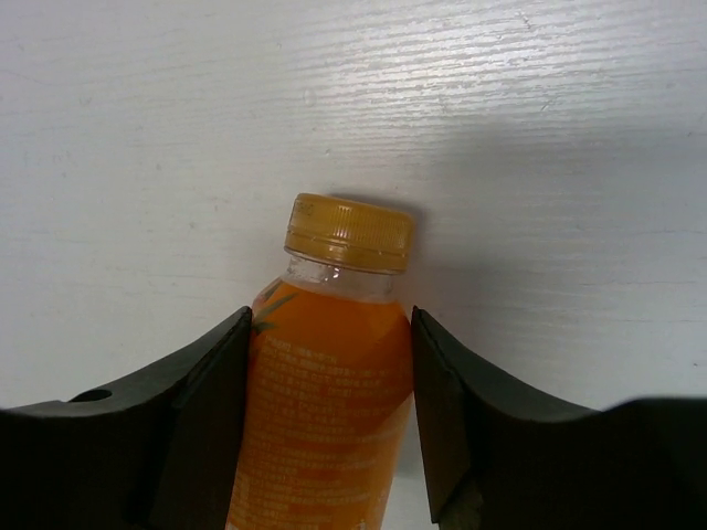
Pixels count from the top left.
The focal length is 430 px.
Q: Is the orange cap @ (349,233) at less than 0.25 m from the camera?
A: yes
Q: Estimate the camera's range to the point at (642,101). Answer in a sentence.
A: The camera is 0.13 m from the point at (642,101).
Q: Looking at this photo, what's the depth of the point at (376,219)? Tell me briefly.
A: Approximately 0.13 m.
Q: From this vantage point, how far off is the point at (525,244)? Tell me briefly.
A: Looks like 0.15 m.
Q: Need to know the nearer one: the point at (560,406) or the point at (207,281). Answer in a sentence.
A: The point at (560,406) is closest.
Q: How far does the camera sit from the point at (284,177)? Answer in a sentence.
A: The depth is 0.16 m.
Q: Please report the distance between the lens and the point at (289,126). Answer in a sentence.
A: I'd say 0.16 m.
